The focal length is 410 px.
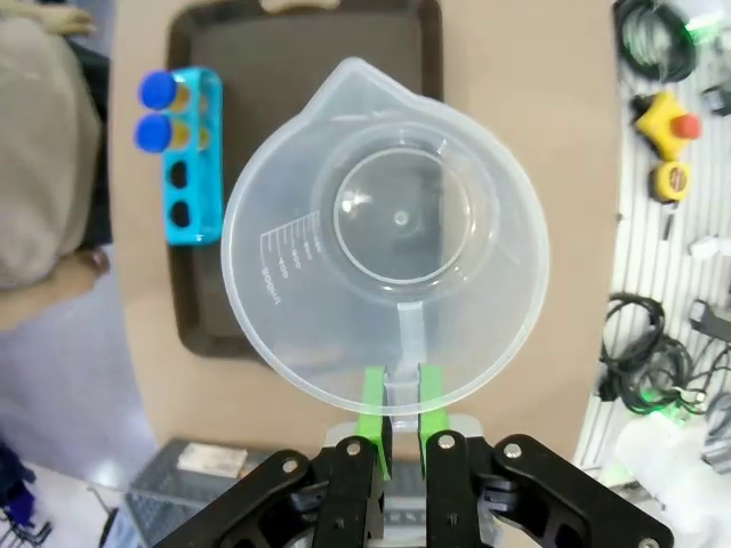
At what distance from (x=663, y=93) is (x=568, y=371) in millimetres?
431

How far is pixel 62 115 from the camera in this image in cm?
39.3

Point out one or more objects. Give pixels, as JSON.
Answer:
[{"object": "beaker", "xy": [388, 228]}]

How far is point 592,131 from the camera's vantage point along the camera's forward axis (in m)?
0.40

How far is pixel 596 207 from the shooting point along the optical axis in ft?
1.38

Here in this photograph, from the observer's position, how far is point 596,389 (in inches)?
24.45

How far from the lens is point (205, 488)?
0.41 metres

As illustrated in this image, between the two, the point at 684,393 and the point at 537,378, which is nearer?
the point at 537,378

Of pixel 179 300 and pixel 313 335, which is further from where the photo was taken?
pixel 179 300

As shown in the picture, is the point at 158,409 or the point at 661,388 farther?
the point at 661,388

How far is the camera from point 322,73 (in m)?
0.39

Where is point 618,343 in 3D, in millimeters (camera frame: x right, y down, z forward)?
(418, 105, 603)

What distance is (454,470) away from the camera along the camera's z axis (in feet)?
0.31

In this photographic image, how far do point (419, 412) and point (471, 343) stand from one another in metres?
0.04

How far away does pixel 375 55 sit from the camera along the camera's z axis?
38.3cm

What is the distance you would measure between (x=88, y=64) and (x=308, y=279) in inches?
22.70

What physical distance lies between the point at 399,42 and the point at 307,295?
1.098ft

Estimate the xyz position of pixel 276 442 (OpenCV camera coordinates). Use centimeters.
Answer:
(-12.0, 21.2, 50.6)
